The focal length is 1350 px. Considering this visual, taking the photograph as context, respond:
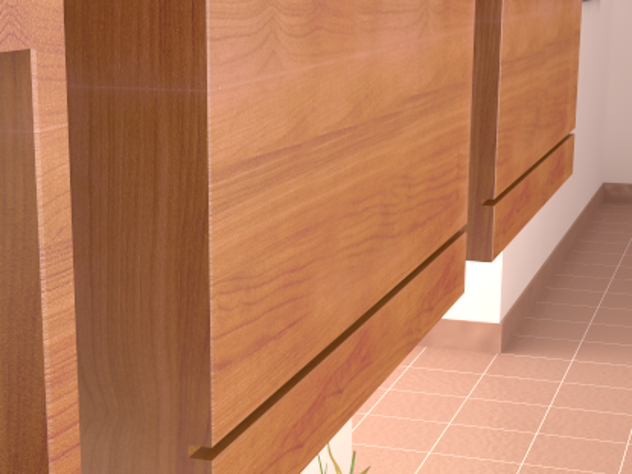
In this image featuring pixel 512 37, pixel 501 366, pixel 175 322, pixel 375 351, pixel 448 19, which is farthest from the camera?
pixel 501 366

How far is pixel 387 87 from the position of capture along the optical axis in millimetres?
1360

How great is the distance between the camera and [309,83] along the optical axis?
112 cm

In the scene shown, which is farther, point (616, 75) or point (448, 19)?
point (616, 75)

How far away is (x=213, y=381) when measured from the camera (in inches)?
37.7

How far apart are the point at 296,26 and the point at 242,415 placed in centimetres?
31

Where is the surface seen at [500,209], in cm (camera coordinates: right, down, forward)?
(28, -4, 204)

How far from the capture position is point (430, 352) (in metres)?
4.37

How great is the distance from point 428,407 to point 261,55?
115 inches

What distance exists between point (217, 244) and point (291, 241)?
0.17 meters

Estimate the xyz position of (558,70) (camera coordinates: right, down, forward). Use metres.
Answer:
(0.44, -0.30, 2.52)

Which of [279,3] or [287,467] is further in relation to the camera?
[287,467]

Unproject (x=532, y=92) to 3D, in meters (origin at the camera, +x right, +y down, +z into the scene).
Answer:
(0.35, -0.24, 2.25)

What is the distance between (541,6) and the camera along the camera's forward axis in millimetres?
2273

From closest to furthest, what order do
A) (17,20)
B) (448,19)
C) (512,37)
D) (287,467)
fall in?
(17,20)
(287,467)
(448,19)
(512,37)

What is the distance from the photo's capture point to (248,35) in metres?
0.98

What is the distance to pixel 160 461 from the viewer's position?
3.21ft

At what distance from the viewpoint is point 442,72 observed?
5.23 feet

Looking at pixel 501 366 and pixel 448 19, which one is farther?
pixel 501 366

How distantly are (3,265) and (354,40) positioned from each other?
59 cm

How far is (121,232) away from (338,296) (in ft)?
1.11

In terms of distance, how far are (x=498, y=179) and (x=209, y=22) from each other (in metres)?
1.15

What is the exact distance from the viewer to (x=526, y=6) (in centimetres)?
213
